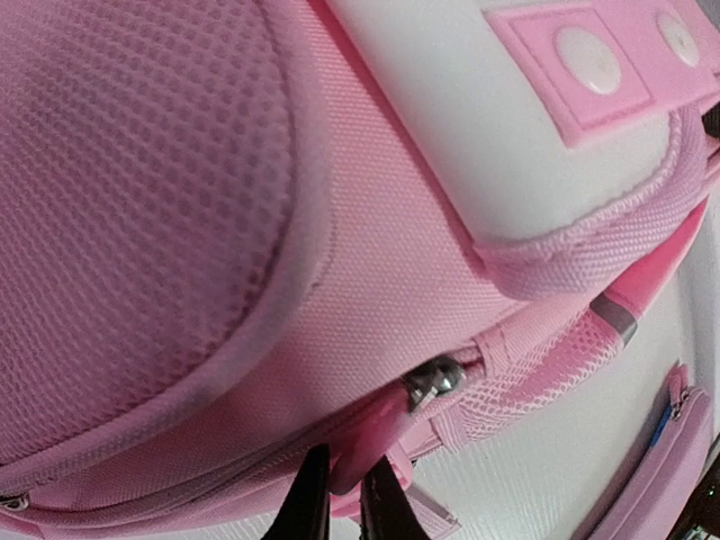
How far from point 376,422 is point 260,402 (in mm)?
25

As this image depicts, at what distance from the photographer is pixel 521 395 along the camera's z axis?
0.378 feet

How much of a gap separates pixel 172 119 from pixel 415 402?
70mm

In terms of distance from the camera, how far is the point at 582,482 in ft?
0.704

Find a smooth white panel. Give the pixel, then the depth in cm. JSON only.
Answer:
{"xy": [473, 113], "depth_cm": 4.9}

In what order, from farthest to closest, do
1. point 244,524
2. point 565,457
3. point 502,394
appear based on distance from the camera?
point 565,457 > point 244,524 > point 502,394

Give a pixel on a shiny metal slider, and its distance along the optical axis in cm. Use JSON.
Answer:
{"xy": [434, 379], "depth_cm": 7.9}

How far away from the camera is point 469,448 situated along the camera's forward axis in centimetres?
18.5

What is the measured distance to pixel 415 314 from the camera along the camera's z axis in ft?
0.212

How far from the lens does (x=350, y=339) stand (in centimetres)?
6.4

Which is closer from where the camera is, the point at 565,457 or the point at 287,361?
the point at 287,361

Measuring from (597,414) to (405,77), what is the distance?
270mm

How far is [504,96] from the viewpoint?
48 mm

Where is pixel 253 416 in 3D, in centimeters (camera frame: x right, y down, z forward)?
(-1.9, 3.0, 6.8)

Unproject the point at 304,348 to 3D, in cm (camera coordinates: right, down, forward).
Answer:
(-0.8, 1.4, 6.4)

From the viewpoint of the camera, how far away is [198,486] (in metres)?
0.072

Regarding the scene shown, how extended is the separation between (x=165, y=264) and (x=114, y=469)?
54 mm

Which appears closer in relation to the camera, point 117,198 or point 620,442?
point 117,198

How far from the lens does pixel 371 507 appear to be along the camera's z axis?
0.211 ft
